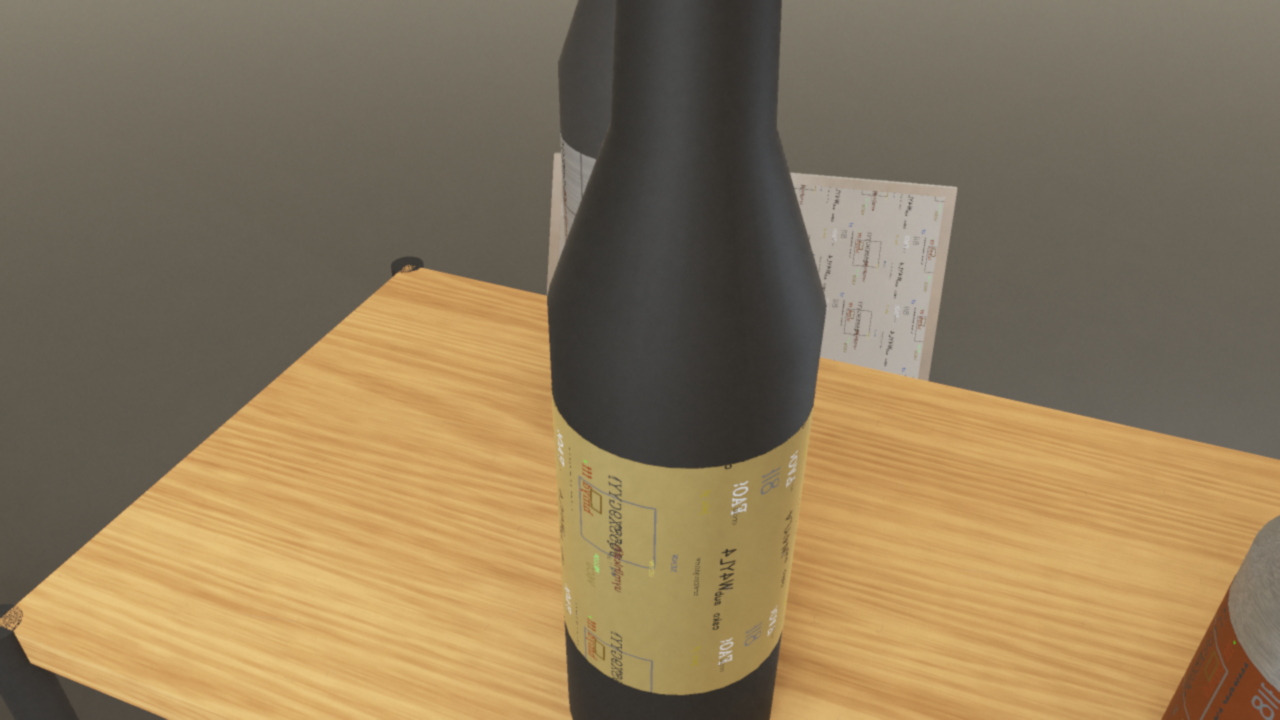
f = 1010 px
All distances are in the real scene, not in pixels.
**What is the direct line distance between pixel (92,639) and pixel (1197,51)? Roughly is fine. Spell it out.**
One hundred ninety-one centimetres.

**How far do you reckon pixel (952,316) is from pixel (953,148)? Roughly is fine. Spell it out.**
Forty-four centimetres.

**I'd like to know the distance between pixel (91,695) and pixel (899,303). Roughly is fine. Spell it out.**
Sixty-seven centimetres.

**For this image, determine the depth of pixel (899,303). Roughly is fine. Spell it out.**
Eighty-six centimetres.

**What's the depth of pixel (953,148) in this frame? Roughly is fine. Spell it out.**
One hundred forty centimetres.

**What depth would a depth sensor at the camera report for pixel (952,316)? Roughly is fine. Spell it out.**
One hundred six centimetres.

